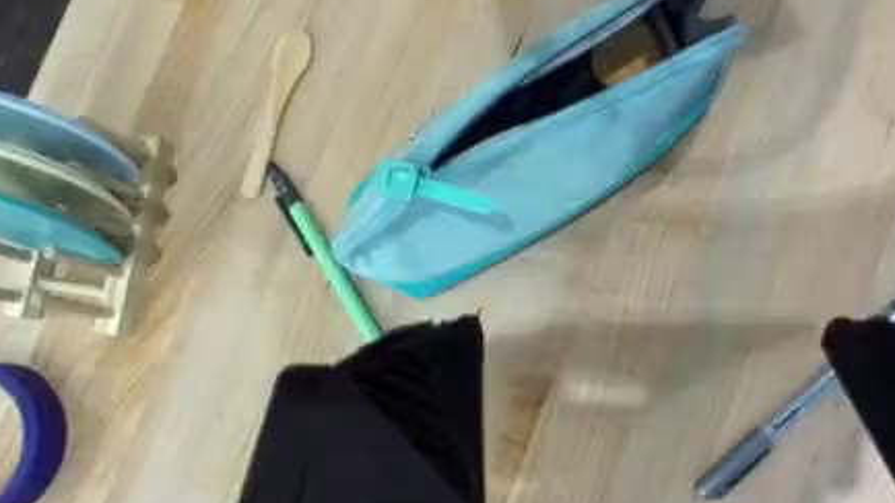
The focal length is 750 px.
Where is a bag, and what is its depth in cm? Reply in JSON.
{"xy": [570, 120], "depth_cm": 34.0}
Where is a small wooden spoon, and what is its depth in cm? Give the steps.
Location: (291, 56)
Endpoints: (259, 193), (297, 31)
Size in pixels = sqrt((297 - 259)^2 + (193 - 31)^2) = 166 px
Real size: about 10.6 cm
Distance = focal length * real size / size in pixels = 750 * 10.6 / 166 = 47.9 cm
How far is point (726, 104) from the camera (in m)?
0.419
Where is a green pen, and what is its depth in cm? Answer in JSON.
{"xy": [287, 196], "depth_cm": 45.4}
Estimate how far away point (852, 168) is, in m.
0.400
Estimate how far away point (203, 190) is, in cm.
47.6
